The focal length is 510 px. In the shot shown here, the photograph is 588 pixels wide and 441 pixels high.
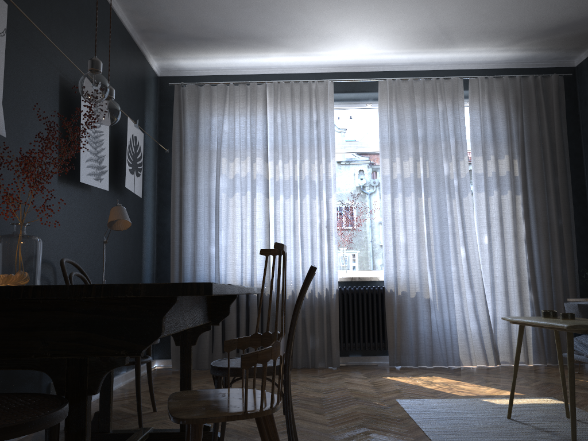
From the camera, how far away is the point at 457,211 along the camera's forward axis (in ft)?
16.0

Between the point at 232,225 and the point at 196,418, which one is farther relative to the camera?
the point at 232,225

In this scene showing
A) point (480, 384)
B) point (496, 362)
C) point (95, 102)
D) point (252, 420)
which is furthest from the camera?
point (496, 362)

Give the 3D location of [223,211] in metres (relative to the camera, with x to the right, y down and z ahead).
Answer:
(-0.69, -0.17, 4.95)

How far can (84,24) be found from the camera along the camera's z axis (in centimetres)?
347

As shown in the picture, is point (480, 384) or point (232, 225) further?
point (232, 225)

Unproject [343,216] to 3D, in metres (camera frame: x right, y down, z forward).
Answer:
(0.47, -0.11, 4.91)

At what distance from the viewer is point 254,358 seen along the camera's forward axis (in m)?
1.40

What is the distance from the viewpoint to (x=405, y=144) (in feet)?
16.2

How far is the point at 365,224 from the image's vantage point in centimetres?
527

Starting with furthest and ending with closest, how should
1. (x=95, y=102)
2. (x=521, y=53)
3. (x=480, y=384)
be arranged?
1. (x=521, y=53)
2. (x=480, y=384)
3. (x=95, y=102)

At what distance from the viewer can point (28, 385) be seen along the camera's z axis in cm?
268

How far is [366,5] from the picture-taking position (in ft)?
13.5

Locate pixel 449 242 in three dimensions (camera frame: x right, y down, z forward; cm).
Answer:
(147, 13, 482)

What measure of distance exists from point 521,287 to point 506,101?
1805 millimetres

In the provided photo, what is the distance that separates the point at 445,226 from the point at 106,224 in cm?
300

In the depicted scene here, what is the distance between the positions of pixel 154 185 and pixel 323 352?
7.59ft

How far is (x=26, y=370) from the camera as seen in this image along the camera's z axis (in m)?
2.66

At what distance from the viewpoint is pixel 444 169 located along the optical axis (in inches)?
194

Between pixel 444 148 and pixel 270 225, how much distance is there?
1.84 metres

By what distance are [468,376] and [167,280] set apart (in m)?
2.89

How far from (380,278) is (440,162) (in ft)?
4.11

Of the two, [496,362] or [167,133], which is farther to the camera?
[167,133]
